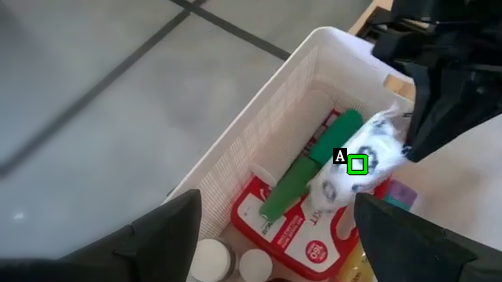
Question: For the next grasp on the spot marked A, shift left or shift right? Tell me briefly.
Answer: Hmm, right.

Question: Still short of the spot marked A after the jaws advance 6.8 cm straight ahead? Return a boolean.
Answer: true

